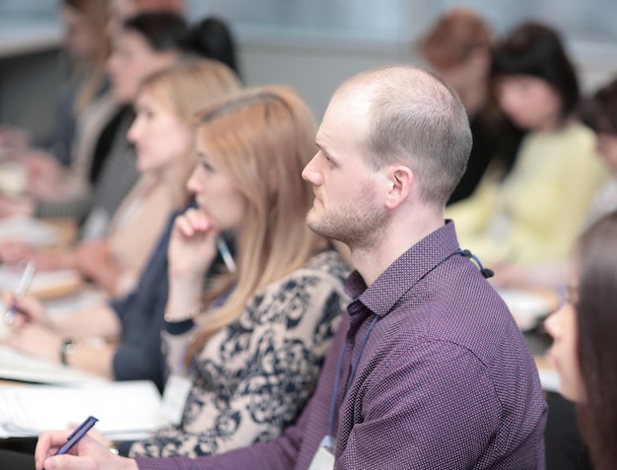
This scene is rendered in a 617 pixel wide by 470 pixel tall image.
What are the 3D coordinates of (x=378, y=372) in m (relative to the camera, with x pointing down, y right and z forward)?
(0.19, 0.10, 1.22)

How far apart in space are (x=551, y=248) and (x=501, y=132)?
568 mm

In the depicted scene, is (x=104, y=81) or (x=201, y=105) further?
(x=104, y=81)

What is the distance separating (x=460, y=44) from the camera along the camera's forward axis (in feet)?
12.1

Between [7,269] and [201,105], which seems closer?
[201,105]

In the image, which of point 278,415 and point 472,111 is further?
point 472,111

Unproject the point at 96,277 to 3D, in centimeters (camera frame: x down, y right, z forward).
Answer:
(14, -72, 296)

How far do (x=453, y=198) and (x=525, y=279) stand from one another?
31.9 inches

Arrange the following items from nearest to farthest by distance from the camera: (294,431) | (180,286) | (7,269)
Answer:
(294,431), (180,286), (7,269)

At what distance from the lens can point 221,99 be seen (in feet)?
6.64

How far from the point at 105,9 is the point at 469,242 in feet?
7.31

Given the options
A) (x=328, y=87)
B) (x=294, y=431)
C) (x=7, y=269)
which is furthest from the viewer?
(x=328, y=87)

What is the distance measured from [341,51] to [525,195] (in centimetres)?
211

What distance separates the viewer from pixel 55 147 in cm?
446

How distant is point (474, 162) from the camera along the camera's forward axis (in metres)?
3.50

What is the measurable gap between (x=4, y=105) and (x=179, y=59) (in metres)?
2.65

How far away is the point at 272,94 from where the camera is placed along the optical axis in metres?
1.88

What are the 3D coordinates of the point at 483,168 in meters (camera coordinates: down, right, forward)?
(-0.27, 0.71, 3.54)

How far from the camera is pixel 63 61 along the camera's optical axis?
5637mm

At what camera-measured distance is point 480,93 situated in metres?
3.64

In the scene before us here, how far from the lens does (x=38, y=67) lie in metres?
5.57

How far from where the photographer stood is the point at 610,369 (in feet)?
3.27

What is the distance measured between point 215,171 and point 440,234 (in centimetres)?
71
